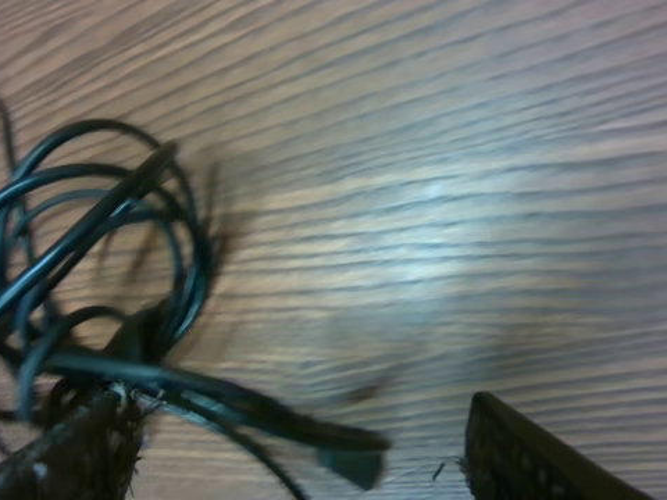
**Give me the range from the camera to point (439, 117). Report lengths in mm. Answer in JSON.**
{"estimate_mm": 179}

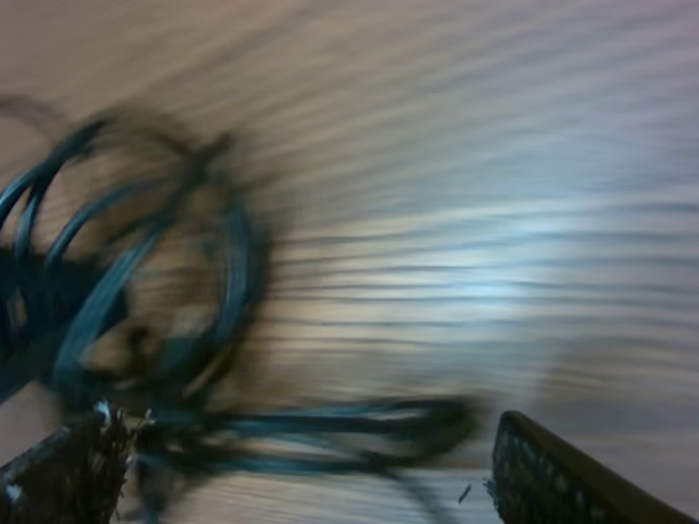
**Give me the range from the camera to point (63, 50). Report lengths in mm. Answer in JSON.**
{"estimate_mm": 282}

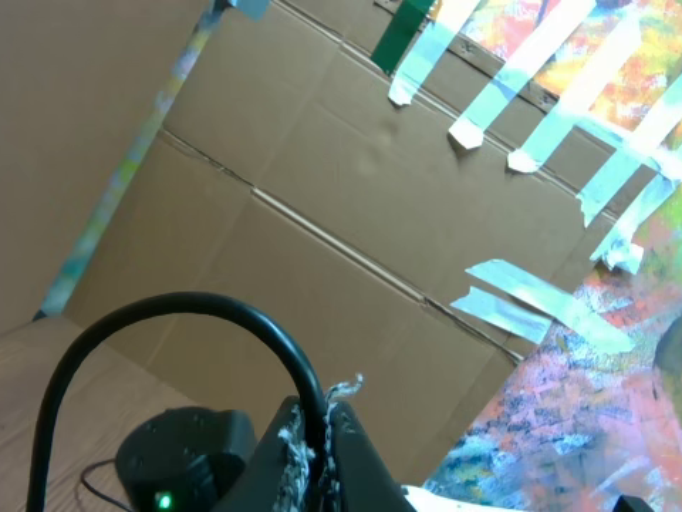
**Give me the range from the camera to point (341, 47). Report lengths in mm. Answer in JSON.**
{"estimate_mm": 808}

